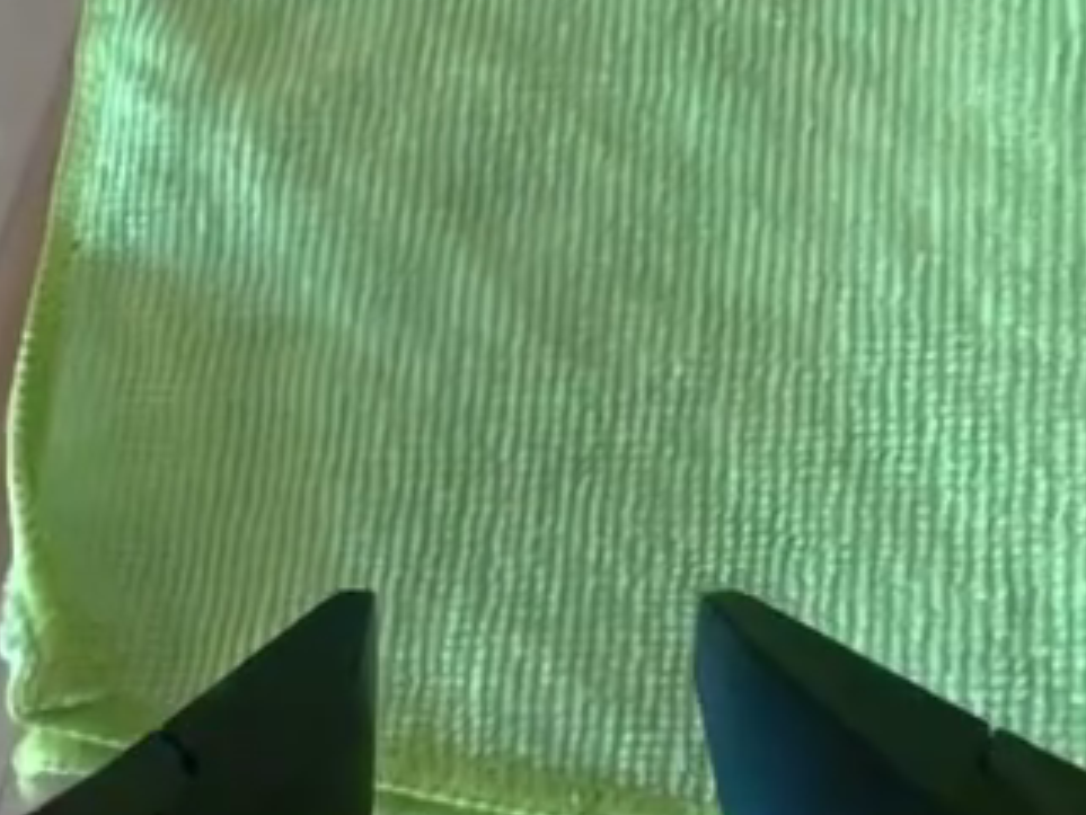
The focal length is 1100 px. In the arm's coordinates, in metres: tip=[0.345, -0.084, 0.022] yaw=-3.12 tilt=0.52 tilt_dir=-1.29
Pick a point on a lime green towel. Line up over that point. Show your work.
Lime green towel: at (722, 312)
Spot straight below the gripper: (571, 642)
Offset right in the image ~ 0.020 m
Offset up in the image ~ 0.043 m
Image right, in the arm's axes = (cos(yaw), sin(yaw)) = (cos(-3.12), sin(-3.12)) = (-1.000, -0.022)
Image up, in the arm's axes = (-sin(yaw), cos(yaw)) = (0.022, -1.000)
Move = offset right * image right + offset up * image up = 0.020 * (-1.000, -0.022) + 0.043 * (0.022, -1.000) = (-0.019, -0.043) m
Target = tip + move = (0.345, -0.084) + (-0.019, -0.043) = (0.326, -0.127) m
Distance to move = sqrt((-0.019)**2 + (-0.043)**2) = 0.047 m
Already lined up (within 0.02 m)? 0.047 >= 0.02, so no
